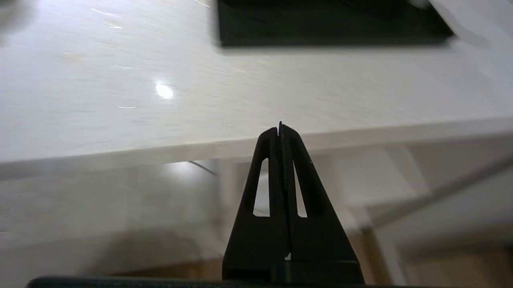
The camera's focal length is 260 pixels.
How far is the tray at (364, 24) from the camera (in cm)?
40.5
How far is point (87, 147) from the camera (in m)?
0.253
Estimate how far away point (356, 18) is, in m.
0.396
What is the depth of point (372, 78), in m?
0.343
